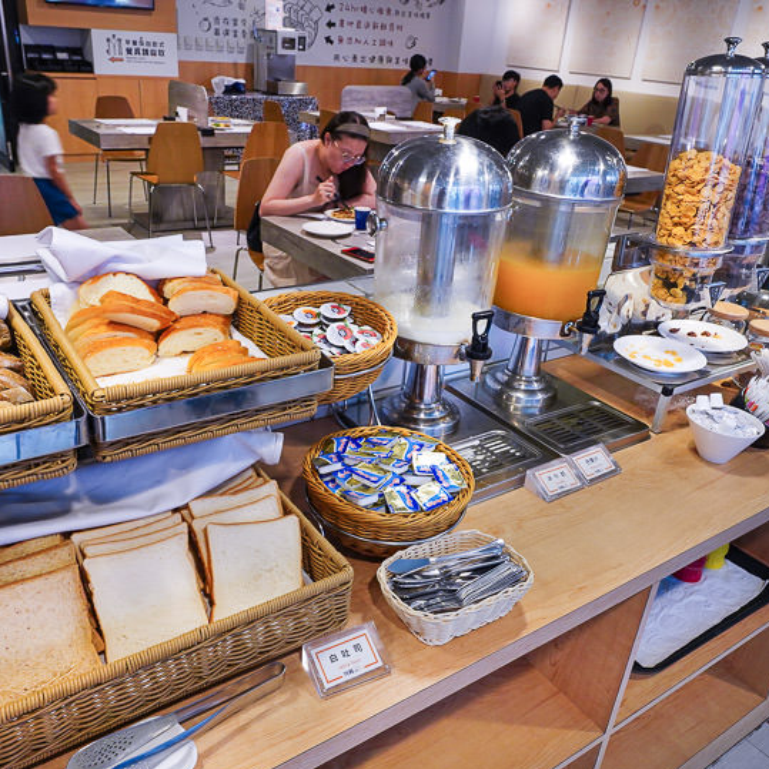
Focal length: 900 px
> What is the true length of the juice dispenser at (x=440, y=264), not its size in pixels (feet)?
1.7
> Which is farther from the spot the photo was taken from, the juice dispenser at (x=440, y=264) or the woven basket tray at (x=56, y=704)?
juice dispenser
